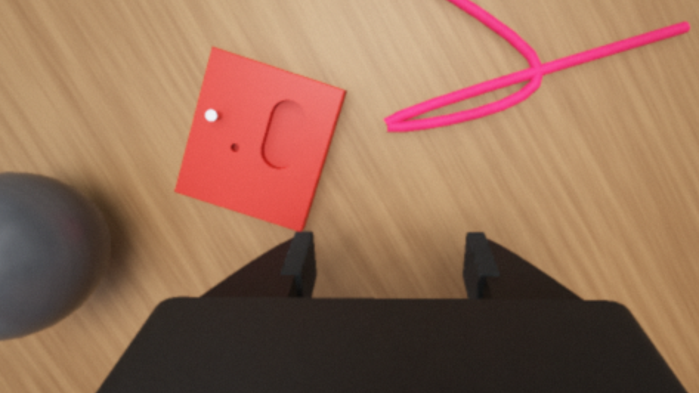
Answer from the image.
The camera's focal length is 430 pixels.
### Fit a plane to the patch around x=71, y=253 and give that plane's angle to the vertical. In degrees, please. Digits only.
15

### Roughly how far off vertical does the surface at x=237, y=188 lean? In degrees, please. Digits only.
90

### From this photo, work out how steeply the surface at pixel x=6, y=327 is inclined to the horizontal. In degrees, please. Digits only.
49

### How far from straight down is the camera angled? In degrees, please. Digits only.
12

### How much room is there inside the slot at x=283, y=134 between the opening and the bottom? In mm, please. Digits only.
6

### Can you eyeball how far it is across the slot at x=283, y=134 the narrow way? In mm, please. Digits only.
16

